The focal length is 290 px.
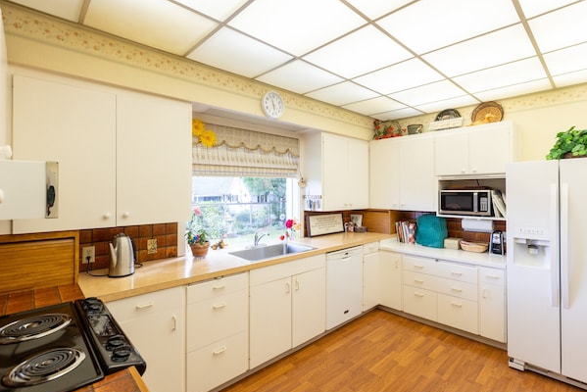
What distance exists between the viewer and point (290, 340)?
2.55 metres

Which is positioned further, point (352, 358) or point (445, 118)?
point (445, 118)

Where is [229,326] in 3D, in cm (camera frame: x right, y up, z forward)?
(-47, -96, 213)

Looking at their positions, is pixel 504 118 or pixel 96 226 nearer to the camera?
pixel 96 226

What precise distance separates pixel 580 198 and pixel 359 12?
207 centimetres

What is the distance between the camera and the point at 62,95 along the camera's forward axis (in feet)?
5.53

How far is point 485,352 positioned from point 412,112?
106 inches

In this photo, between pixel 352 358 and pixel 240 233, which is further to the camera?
pixel 240 233

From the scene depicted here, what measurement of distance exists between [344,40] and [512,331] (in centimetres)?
268

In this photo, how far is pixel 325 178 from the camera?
11.1 feet

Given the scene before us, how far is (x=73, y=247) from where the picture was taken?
1.76m

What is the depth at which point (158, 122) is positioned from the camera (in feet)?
6.73

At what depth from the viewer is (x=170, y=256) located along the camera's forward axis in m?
2.41

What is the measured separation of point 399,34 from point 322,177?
1.76 meters

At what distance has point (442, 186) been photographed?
3379 millimetres

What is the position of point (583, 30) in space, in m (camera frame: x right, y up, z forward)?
(1.83, 1.04, 1.78)

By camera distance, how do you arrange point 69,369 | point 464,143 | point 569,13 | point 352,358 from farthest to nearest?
point 464,143
point 352,358
point 569,13
point 69,369

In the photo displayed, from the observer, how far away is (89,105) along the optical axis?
178 centimetres

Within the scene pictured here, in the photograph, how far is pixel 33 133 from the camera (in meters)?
1.60

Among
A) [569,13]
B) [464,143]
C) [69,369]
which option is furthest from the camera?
[464,143]

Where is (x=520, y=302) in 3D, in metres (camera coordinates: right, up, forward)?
(1.87, -0.87, 2.36)

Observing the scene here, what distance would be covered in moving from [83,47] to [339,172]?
2.64 m

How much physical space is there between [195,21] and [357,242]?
2.53 meters
